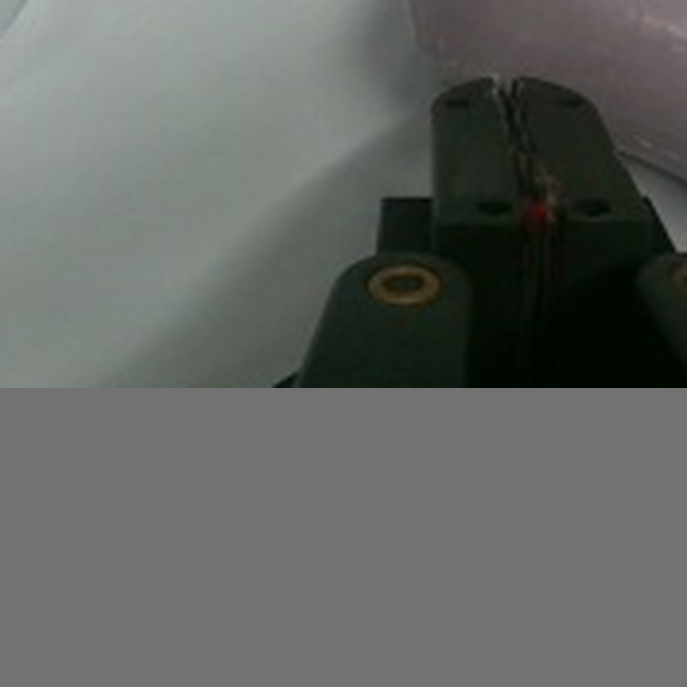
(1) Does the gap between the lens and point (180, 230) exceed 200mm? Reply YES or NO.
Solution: NO
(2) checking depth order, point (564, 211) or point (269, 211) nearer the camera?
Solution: Of point (564, 211) and point (269, 211), nearest the camera position is point (564, 211).
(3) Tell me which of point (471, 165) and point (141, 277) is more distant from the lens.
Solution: When point (471, 165) and point (141, 277) are compared by camera distance, the farther is point (141, 277).
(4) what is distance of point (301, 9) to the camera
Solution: Measured from the camera, point (301, 9) is 133mm away.
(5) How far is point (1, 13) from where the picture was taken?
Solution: The z-distance from the camera to point (1, 13) is 133mm.
